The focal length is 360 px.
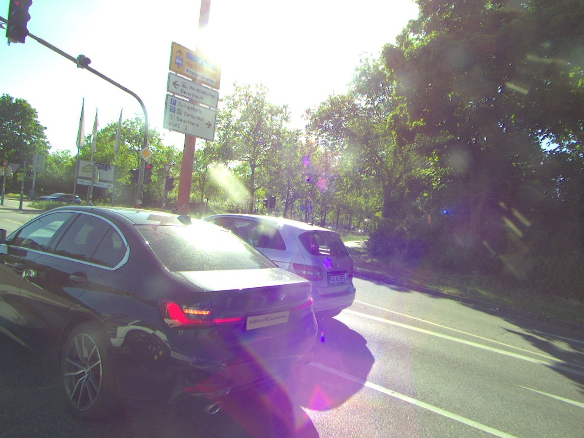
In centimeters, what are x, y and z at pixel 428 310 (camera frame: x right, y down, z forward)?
(329, 210, 844)

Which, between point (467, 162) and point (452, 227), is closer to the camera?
point (467, 162)

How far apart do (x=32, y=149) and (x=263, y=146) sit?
137 ft

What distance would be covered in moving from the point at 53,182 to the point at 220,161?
4087 centimetres

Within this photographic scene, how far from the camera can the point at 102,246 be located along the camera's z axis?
2980 mm

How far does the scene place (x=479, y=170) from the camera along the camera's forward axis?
37.2ft

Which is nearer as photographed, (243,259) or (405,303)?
(243,259)

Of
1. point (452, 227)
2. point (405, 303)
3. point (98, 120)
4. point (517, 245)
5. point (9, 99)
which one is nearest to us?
point (405, 303)

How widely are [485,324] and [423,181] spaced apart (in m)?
7.37

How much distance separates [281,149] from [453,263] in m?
22.8

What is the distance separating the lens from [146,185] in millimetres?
13975

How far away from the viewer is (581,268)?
34.7 ft

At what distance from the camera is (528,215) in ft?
49.2

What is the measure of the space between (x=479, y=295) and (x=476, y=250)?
351cm

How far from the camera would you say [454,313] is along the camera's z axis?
27.7 feet

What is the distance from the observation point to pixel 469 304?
9953 millimetres

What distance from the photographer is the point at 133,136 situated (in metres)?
40.1

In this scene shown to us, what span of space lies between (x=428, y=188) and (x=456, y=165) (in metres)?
3.89

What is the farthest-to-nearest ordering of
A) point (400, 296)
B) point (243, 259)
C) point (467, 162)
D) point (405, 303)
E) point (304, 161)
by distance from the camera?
point (304, 161) > point (467, 162) > point (400, 296) > point (405, 303) > point (243, 259)

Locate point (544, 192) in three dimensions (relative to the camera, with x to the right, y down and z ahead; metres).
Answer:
(10.54, -1.08, 14.56)

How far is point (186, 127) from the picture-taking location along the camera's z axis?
1329 centimetres

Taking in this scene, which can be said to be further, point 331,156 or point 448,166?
point 331,156

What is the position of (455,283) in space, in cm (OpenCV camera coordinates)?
(569, 216, 1220)
